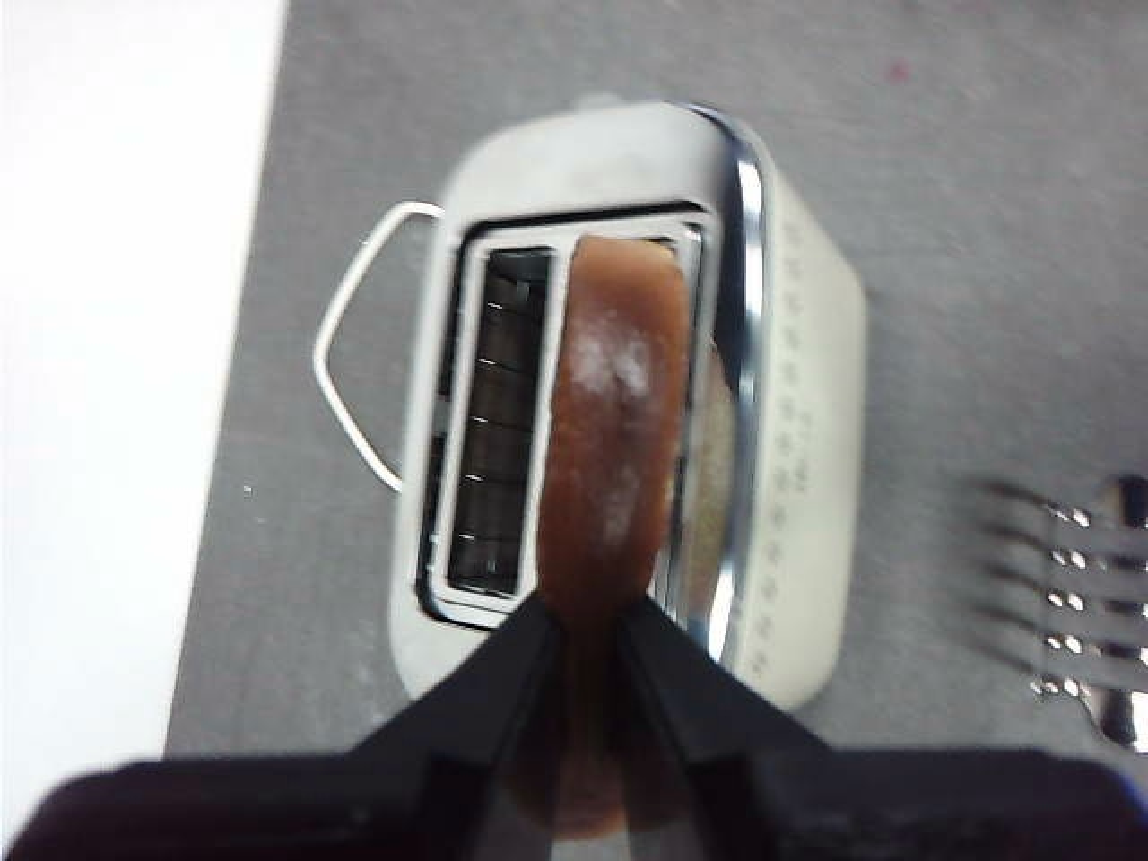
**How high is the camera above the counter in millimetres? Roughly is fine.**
450

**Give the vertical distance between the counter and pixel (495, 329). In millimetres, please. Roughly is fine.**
173

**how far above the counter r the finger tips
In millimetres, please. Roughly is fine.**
342

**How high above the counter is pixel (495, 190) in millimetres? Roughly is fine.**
188

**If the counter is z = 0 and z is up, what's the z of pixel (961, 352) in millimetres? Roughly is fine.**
0

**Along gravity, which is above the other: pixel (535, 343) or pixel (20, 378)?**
pixel (20, 378)

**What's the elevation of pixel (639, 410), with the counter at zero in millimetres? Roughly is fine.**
360

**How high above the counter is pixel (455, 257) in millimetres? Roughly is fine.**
190

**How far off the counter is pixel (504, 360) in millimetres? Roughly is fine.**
165

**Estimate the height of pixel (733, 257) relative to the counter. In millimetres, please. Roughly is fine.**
186

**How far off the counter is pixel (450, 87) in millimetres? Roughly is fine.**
0

